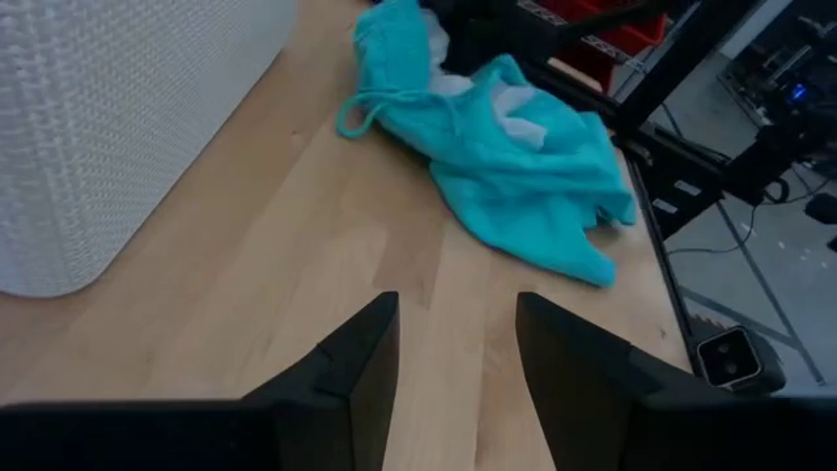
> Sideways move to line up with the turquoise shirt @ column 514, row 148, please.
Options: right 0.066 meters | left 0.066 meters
right 0.066 meters
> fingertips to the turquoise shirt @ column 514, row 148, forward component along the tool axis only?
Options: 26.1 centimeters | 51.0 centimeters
26.1 centimeters
